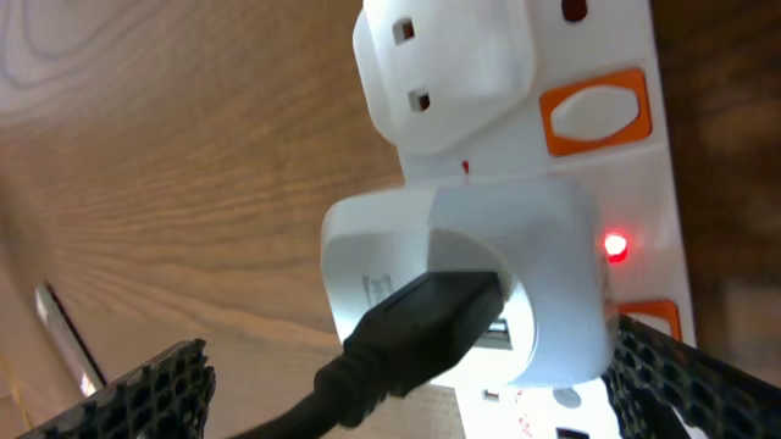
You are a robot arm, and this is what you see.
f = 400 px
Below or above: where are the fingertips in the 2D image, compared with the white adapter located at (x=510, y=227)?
Below
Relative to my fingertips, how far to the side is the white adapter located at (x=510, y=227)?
0.9 in right
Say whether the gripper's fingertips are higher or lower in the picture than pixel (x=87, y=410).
Higher
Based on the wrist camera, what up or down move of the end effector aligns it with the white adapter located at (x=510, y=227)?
1.6 in up
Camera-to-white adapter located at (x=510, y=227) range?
Roughly 2.8 in
